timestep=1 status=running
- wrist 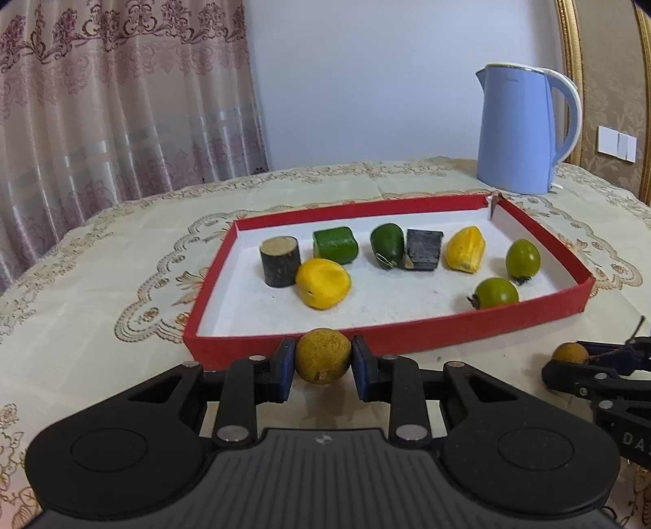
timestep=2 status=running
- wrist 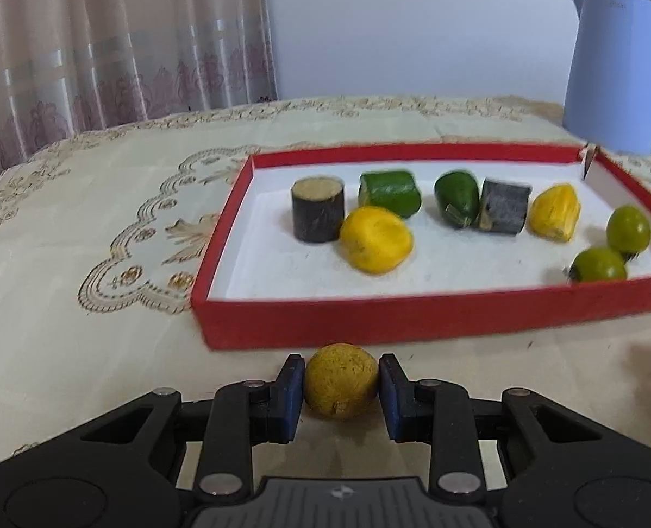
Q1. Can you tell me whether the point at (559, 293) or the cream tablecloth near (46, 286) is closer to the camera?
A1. the point at (559, 293)

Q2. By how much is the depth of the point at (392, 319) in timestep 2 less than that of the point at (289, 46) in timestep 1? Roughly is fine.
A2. 86 cm

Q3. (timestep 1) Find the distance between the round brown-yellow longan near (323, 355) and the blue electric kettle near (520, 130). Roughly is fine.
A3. 51 cm

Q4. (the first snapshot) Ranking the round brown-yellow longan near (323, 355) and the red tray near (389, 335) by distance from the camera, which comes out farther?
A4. the red tray

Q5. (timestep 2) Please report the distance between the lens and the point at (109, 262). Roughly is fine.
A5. 28 cm

